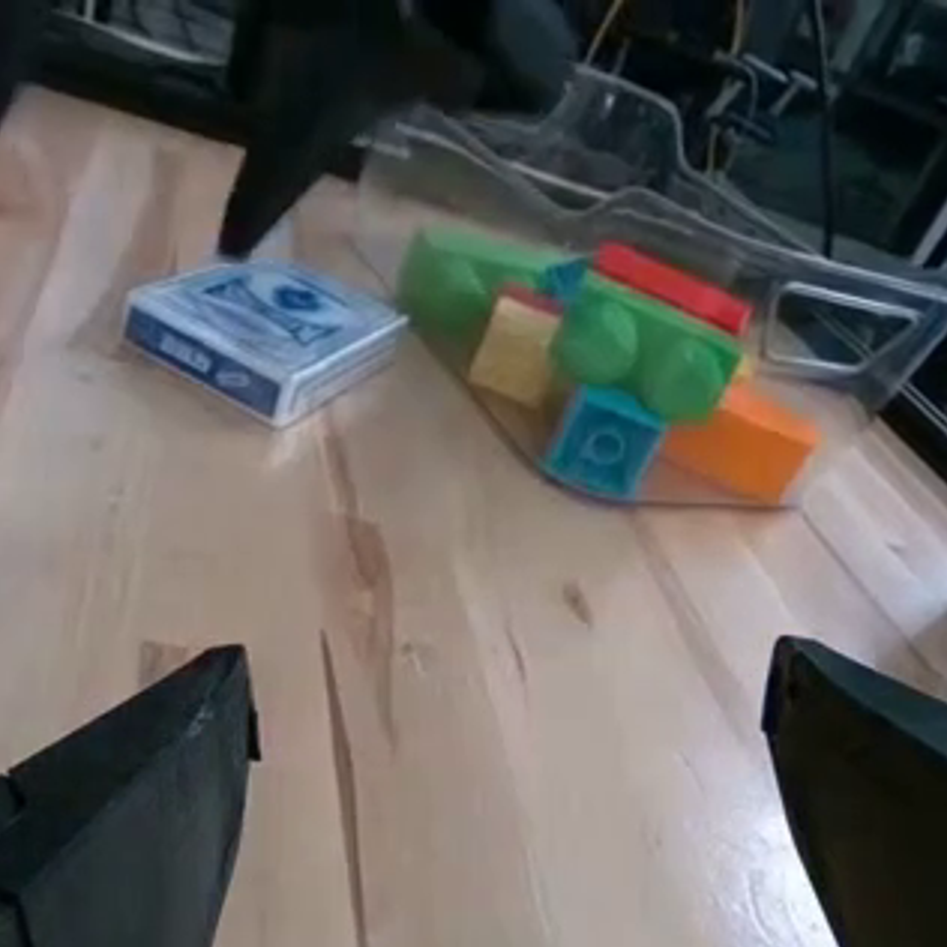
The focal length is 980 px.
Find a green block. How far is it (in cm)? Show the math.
Pixel: (633, 346)
Endpoints: (564, 317), (722, 388)
Size in the image = √((722 − 564)² + (388 − 317)²) = 173 px
Real size ≈ 6.2 cm
Distance from the camera = focal length × real size ÷ size in the image = 980 × 6.2 ÷ 173 = 35.1 cm
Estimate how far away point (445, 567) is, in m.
0.291
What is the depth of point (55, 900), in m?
0.062
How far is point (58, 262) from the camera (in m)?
0.360
